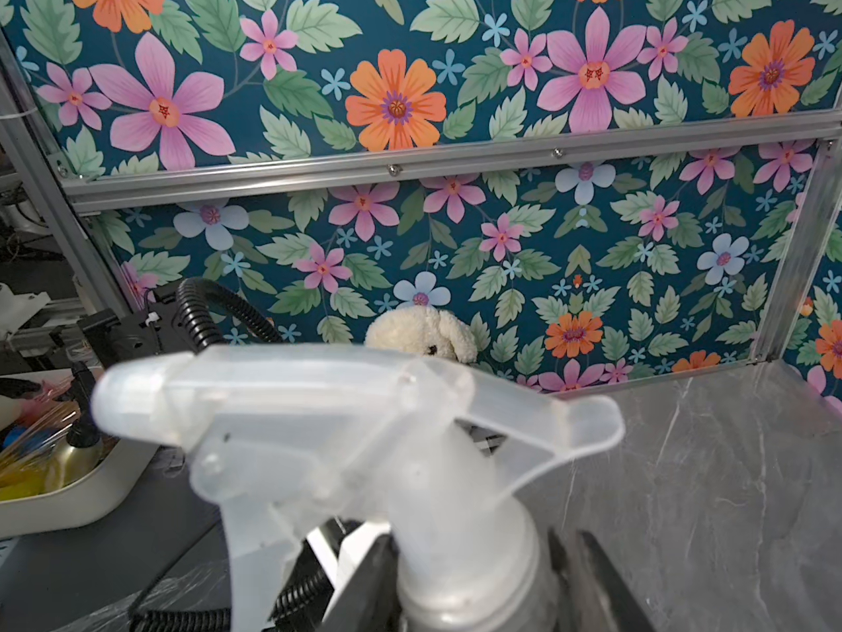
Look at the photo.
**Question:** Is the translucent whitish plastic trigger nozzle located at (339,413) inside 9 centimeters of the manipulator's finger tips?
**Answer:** yes

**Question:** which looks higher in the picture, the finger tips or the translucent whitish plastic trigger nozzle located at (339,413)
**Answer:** the translucent whitish plastic trigger nozzle located at (339,413)

